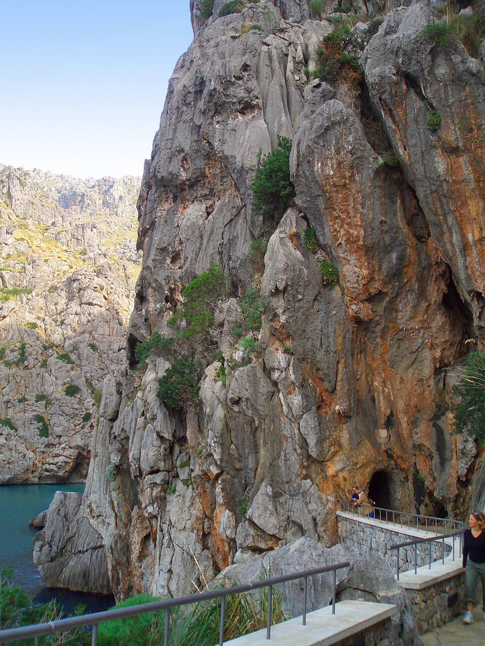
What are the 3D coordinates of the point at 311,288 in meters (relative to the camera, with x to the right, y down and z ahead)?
(3.27, -1.64, 24.12)

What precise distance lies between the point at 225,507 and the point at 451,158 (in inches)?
714

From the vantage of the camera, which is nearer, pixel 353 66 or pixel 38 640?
pixel 38 640

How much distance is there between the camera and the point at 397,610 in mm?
6719

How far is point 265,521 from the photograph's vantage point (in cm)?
2158

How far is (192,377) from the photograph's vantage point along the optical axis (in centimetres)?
2941

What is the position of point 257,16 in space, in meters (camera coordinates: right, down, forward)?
(1.17, -23.22, 38.53)

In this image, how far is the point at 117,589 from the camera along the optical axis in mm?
32844

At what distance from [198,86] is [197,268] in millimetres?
14602

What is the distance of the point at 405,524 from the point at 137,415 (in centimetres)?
1835

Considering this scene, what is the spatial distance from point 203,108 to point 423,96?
19.4 metres

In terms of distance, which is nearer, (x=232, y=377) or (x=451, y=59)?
(x=451, y=59)

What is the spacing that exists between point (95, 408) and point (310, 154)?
6349 cm

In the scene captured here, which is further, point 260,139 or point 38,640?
point 260,139

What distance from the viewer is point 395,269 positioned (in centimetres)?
2309

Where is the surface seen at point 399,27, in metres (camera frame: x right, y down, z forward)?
(6.61, -12.49, 21.44)

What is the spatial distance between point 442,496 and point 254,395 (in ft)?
29.2

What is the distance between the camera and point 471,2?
21.9m

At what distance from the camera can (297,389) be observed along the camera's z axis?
22828mm

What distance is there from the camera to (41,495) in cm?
6725

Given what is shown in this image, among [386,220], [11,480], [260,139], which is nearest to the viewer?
[386,220]

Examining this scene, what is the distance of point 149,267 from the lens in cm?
3825

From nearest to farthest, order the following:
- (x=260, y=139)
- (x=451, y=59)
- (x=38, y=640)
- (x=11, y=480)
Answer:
1. (x=38, y=640)
2. (x=451, y=59)
3. (x=260, y=139)
4. (x=11, y=480)
